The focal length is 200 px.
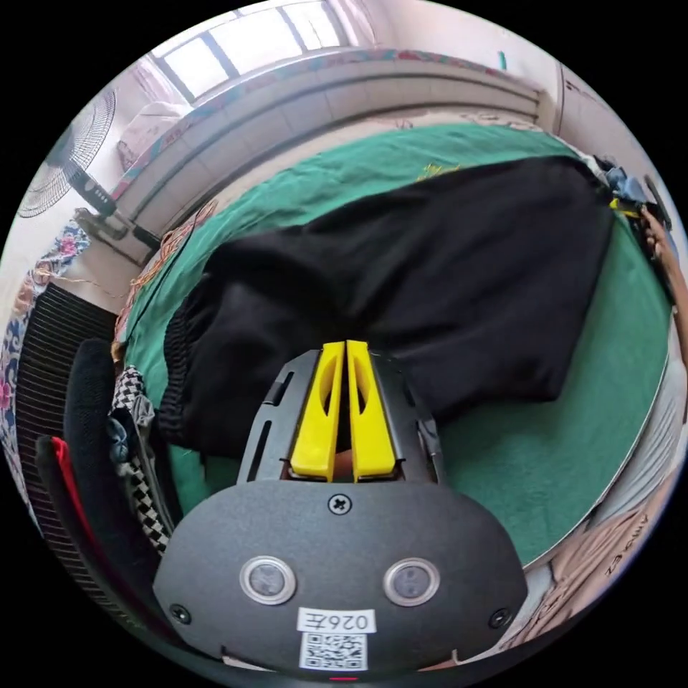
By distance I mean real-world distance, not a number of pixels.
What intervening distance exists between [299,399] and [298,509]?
0.156 ft

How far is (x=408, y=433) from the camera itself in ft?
0.238

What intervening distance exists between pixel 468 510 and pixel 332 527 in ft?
0.133

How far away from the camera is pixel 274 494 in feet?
0.154

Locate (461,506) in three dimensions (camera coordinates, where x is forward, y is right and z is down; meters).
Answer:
(0.043, 0.034, 0.046)

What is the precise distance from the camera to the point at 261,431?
0.238ft

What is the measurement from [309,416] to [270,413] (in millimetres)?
17

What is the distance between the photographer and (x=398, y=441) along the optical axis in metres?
0.070

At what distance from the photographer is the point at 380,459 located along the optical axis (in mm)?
65

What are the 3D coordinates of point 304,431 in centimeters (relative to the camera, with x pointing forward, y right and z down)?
(7.3, -1.6, 3.1)

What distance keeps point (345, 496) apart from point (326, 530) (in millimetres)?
11

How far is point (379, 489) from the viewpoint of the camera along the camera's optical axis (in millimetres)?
49

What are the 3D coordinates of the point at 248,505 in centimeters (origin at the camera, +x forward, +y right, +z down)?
(4.3, -2.8, 4.4)

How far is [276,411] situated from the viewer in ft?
0.264

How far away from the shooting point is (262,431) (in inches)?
2.87

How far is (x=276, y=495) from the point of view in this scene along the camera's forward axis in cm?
4.7
